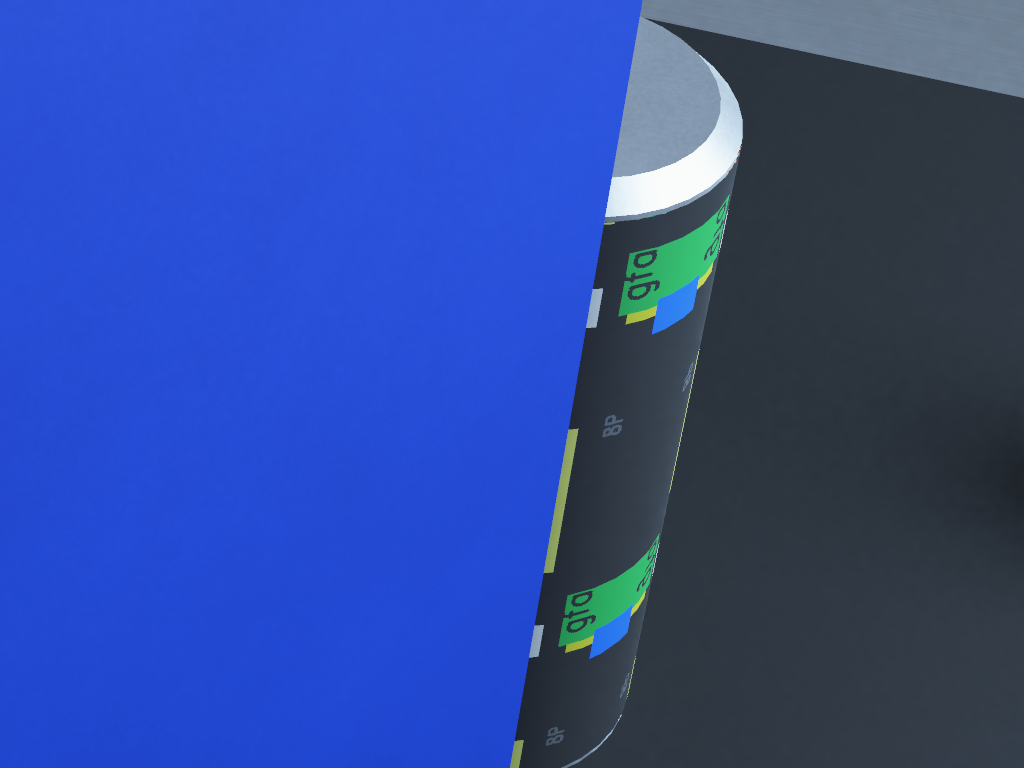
(1) Relative to the camera, is the spot at column 423, row 575 farther off than the spot at column 42, row 362? (yes/no)
Solution: Yes
(2) Which is the more faraway one, the spot at column 674, row 29 or the spot at column 553, row 658? Reply in plain English.
Solution: For the spot at column 674, row 29 versus the spot at column 553, row 658, the deeper object is the spot at column 674, row 29.
(3) Which of the spot at column 665, row 241 and the spot at column 50, row 669 is the camera farther from? Reply in plain English.
Solution: Looking at the spot at column 665, row 241 and the spot at column 50, row 669, the one further back is the spot at column 665, row 241.
(4) Can you measure the spot at column 1002, row 400 to the spot at column 665, row 241 (cm)? Reply in plain English.
Solution: The straight-line distance between the spot at column 1002, row 400 and the spot at column 665, row 241 is 19.0 cm.
